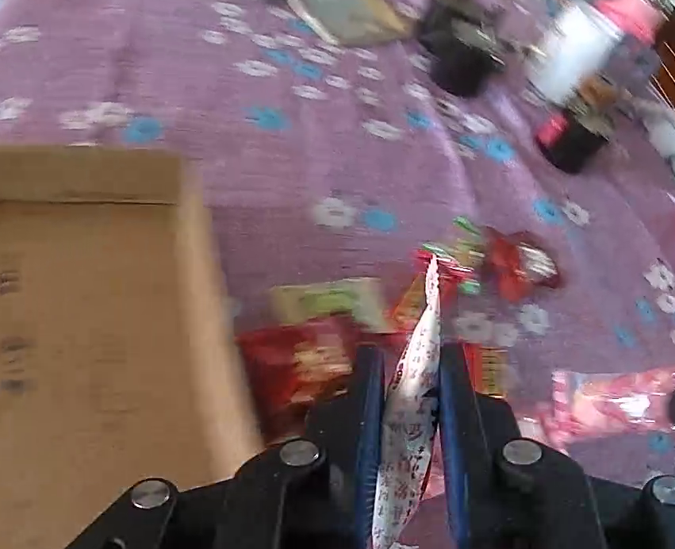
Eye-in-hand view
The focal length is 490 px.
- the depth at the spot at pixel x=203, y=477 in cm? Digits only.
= 19.6
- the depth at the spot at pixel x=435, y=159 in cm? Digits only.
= 35.7
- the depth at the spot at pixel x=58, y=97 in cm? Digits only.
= 27.1
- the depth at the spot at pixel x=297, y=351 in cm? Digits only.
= 21.4
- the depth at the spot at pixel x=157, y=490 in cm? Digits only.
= 7.6
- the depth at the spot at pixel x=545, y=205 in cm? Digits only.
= 36.1
